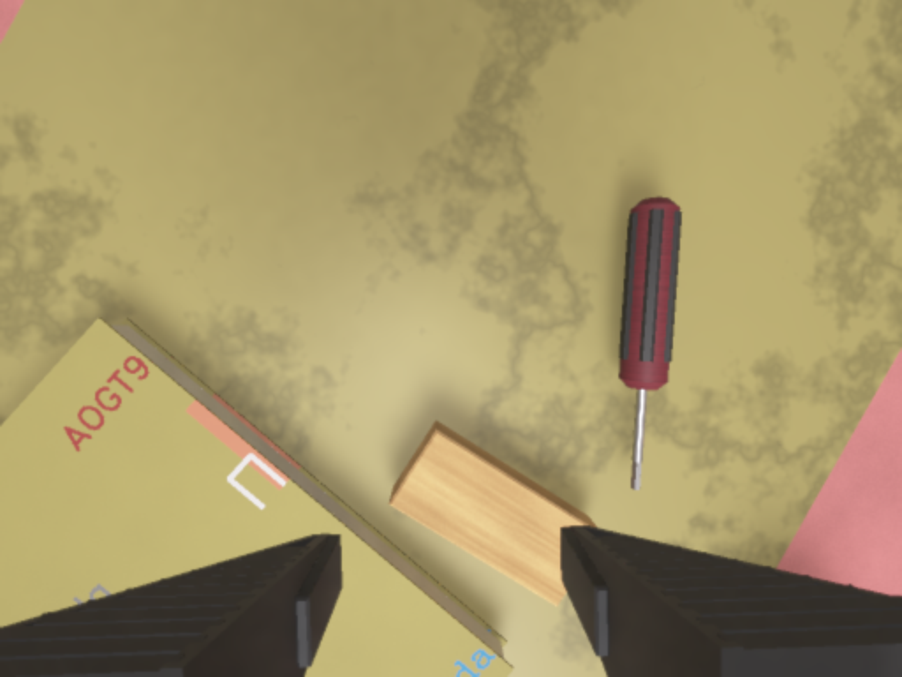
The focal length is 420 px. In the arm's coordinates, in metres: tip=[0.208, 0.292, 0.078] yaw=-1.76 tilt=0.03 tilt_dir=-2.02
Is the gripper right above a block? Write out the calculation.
Block: at (487, 510)
Going straight down, the gripper lands at: (444, 479)
Error right in the picture ≈ 0.013 m
Error up in the picture ≈ -0.012 m
Picture right, in the arm's axes = (cos(yaw), sin(yaw)) = (cos(-1.76), sin(-1.76)) = (-0.188, -0.982)
Picture up, in the arm's axes = (-sin(yaw), cos(yaw)) = (0.982, -0.188)
Move = error right · picture right + error up · picture up = 0.013 · (-0.188, -0.982) + (-0.012) · (0.982, -0.188) = (-0.014, -0.011) m
New position = tip + move = (0.208, 0.292) + (-0.014, -0.011) = (0.194, 0.281) m
Length of the move = √((-0.014)² + (-0.011)²) = 0.018 m
Lined up (within 0.02 m)? 0.018 < 0.02, so yes
